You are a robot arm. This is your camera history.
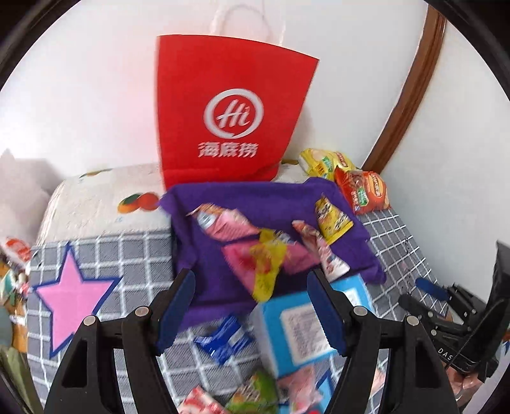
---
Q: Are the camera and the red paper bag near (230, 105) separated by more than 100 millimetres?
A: Yes.
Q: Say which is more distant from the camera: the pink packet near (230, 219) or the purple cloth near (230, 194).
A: The purple cloth.
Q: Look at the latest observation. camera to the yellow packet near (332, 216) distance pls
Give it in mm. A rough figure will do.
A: Roughly 324 millimetres.
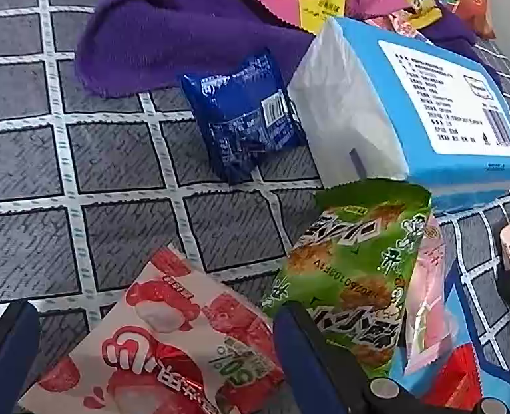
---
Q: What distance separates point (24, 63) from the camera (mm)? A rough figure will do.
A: Roughly 158 millimetres.
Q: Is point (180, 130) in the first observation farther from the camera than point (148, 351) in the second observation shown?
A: Yes.
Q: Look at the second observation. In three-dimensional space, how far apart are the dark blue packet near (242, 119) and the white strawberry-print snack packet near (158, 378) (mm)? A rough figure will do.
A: Roughly 106 millimetres.
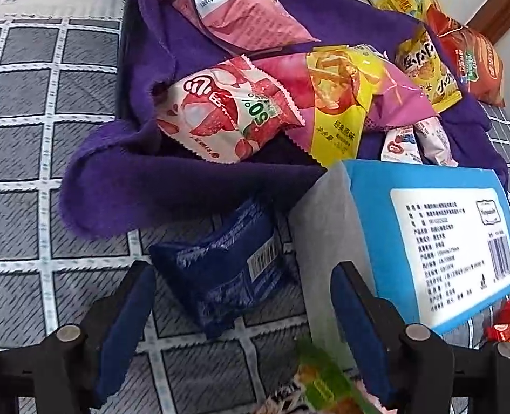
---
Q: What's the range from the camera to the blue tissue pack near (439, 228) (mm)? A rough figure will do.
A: Roughly 140 millimetres.
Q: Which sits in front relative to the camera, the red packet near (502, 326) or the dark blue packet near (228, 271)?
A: The dark blue packet.
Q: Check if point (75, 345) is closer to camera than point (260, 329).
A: Yes.
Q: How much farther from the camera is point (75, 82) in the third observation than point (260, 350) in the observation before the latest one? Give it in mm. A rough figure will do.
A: 24 millimetres.
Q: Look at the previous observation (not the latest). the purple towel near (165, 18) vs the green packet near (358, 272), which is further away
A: The purple towel.
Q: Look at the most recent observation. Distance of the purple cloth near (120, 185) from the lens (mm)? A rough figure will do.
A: Roughly 124 millimetres.
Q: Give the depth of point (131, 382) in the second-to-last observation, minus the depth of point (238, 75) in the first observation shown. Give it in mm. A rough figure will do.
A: -89 millimetres.
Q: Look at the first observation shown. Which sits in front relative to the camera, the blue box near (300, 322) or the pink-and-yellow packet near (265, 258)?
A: The blue box.
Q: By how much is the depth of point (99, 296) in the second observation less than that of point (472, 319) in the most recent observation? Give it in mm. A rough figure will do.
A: 74 millimetres.
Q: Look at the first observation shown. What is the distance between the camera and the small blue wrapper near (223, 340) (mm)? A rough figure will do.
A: Roughly 188 millimetres.
